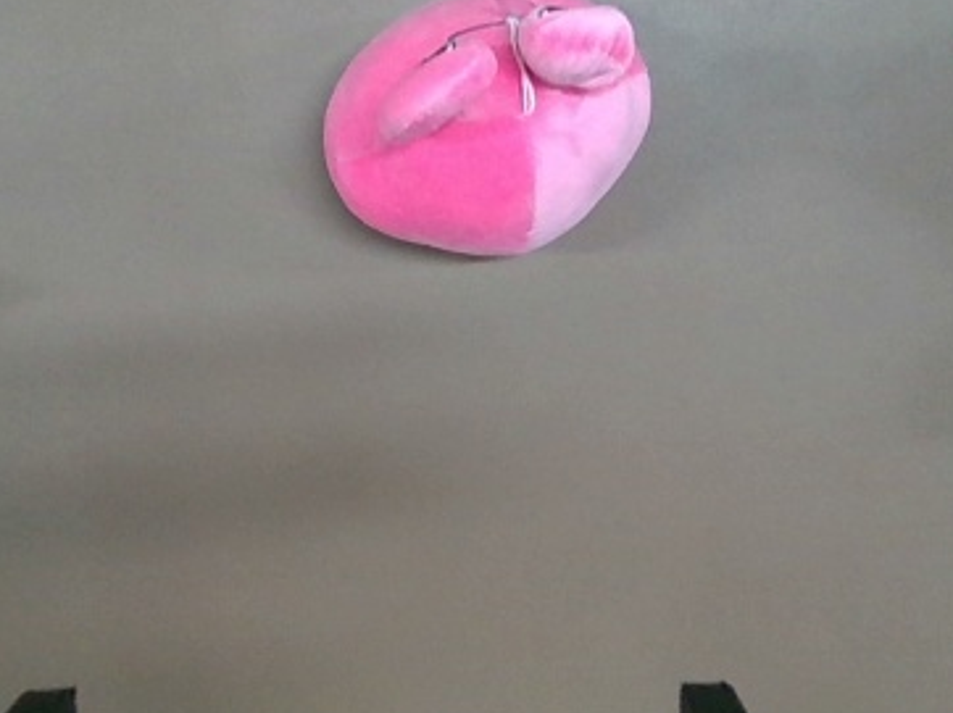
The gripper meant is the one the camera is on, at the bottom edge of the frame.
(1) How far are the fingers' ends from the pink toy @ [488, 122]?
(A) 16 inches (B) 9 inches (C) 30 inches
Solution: A
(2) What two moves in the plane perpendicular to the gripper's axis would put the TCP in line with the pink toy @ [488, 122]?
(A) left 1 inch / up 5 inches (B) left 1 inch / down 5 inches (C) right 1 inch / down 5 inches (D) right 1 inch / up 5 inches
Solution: D
